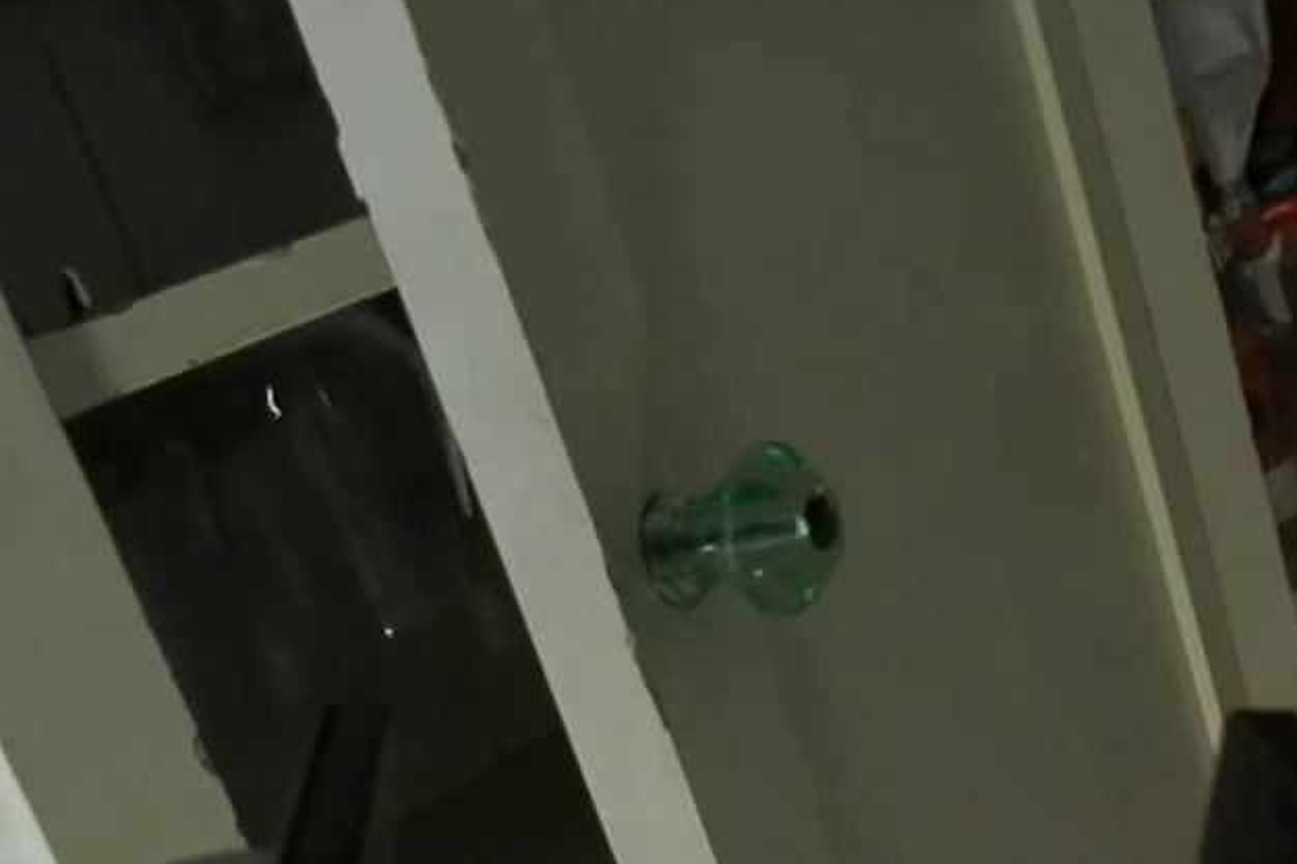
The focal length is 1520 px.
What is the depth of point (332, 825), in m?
0.130
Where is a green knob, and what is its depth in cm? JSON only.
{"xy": [751, 539], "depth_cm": 24.9}
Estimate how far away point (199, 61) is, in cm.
70.1
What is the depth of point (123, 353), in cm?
37.2
